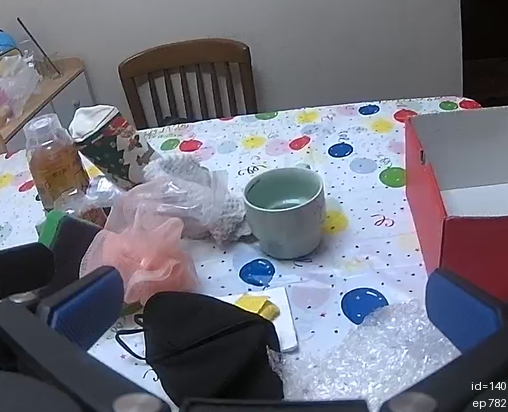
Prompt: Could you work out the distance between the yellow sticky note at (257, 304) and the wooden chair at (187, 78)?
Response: 118.7 cm

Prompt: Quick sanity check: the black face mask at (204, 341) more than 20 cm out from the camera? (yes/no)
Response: yes

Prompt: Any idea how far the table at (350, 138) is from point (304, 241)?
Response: 29.4 cm

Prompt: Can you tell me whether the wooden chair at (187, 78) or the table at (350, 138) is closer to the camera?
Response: the table

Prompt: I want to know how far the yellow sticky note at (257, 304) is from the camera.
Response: 43.9 cm

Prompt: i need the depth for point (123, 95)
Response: 153.2 cm

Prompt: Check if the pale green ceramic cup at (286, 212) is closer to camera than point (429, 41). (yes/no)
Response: yes

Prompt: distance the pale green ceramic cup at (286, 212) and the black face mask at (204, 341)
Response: 15.1 cm

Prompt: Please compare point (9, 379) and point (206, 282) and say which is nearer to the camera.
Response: point (9, 379)

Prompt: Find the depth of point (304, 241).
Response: 49.6 cm

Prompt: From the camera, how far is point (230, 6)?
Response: 137.2 cm

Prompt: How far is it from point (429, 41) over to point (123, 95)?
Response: 105.6 cm

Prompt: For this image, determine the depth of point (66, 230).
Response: 44.9 cm

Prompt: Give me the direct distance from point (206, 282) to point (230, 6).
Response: 112.0 cm

